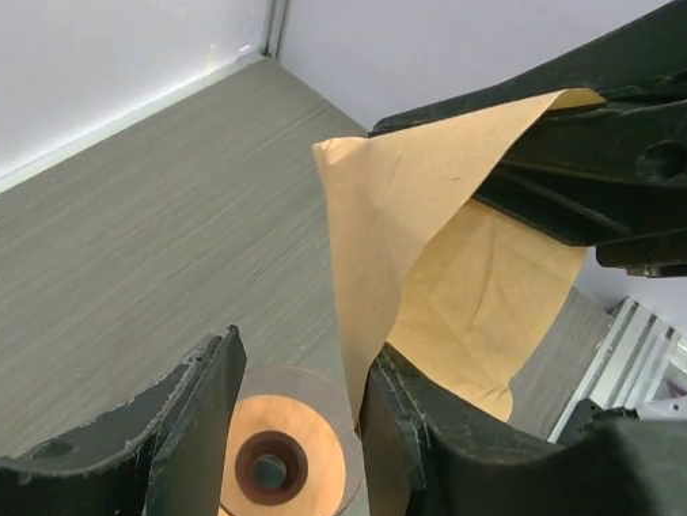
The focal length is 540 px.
1. Any idea how far the dripper seen at x=311, y=433 is from the coffee filter seen at x=417, y=227 in cm?
35.4
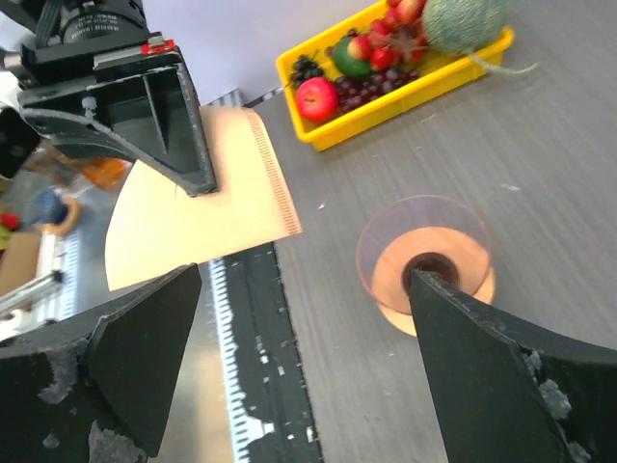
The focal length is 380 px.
2. Any idea how far the coffee filter seen at x=194, y=213 is from the point at x=53, y=359 in cm?
16.8
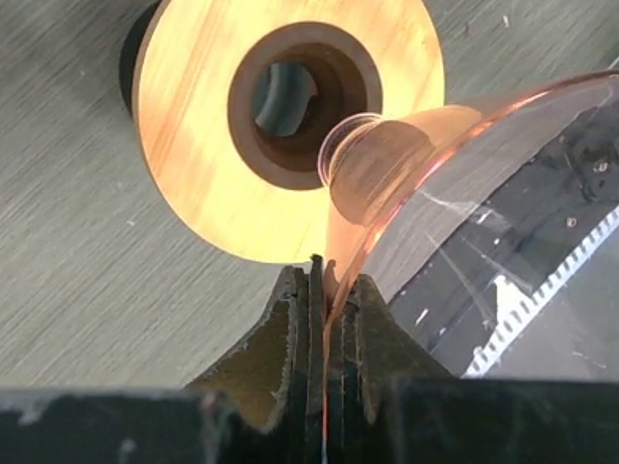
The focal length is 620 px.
3. Any idea how far the dripper seen at x=548, y=232 is from the point at x=110, y=301 in cm?
26.7
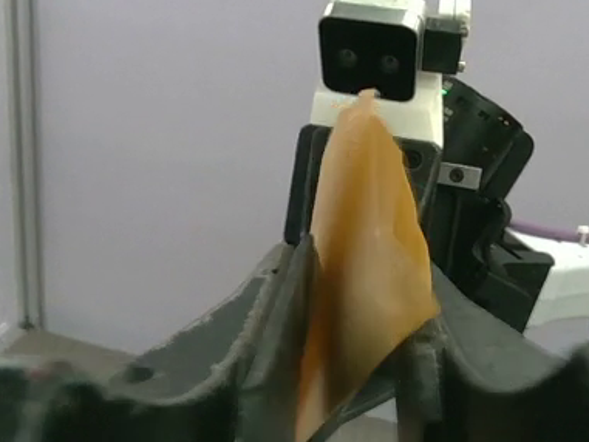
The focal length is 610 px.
4. Any idea how far the point at x=481, y=122 is from the point at x=459, y=308 in cm?
22.9
